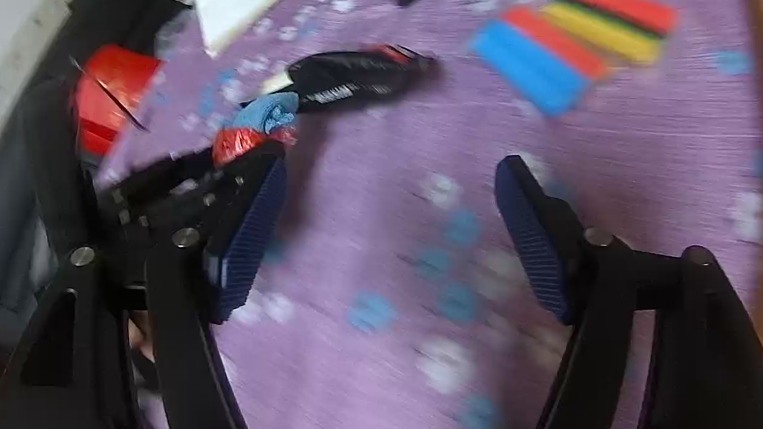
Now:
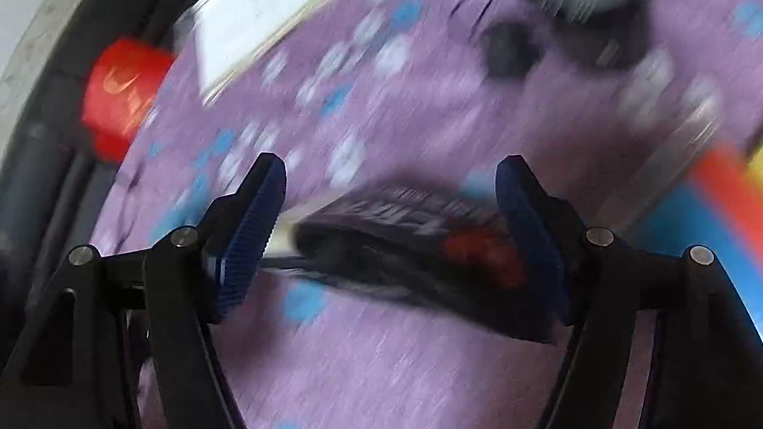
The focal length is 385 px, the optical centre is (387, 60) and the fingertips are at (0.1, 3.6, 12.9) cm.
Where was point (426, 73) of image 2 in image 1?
[362, 8]
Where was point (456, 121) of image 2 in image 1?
[378, 26]
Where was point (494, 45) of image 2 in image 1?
out of view
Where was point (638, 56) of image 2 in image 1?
out of view
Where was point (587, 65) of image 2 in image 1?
out of view
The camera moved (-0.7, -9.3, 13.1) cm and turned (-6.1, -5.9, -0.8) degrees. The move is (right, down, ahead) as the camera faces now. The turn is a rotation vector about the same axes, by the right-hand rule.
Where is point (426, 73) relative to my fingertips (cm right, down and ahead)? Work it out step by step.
Same point in image 1: (362, 8)
Lens distortion: small
Corrected for the turn = (362, 8) rotated by (6.1, 5.9, 0.8) degrees = (403, -35)
Parallax in y = -35 − 73 = -108 px
Pixels from centre = -35 − 60 = -95 px
Depth = (focal length × move down − pixels from centre × move ahead) / parallax = (385 × (-9.3) − (-95) × 13.1) / (-108) = (-3580.5 − (-1244.5)) / (-108) = -2336 / (-108) = 21.6 cm
Right of the camera = (x − centre x) × depth / focal length = (426 − 387) × 21.6 / 385 = 2.2 cm
Down from the camera = (y − centre y) × depth / focal length = (73 − 60) × 21.6 / 385 = 0.7 cm
Offset = (right, down, depth) − fingertips = (2.2, 0.7, 21.6) − (0.1, 3.6, 12.9) = (2.1, -2.9, 8.7) cm
Between the fingers? no
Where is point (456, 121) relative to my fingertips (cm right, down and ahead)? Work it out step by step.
Same point in image 1: (378, 26)
Lens distortion: small
Corrected for the turn = (378, 26) rotated by (6.1, 5.9, 0.8) degrees = (419, -16)
Parallax in y = -16 − 121 = -137 px
Pixels from centre = -16 − 60 = -76 px
Depth = (focal length × move down − pixels from centre × move ahead) / parallax = (385 × (-9.3) − (-76) × 13.1) / (-137) = (-3580.5 − (-995.6)) / (-137) = -2584.9 / (-137) = 18.9 cm
Right of the camera = (x − centre x) × depth / focal length = (456 − 387) × 18.9 / 385 = 3.4 cm
Down from the camera = (y − centre y) × depth / focal length = (121 − 60) × 18.9 / 385 = 3.0 cm
Offset = (right, down, depth) − fingertips = (3.4, 3.0, 18.9) − (0.1, 3.6, 12.9) = (3.3, -0.6, 6.0) cm
Between the fingers? no
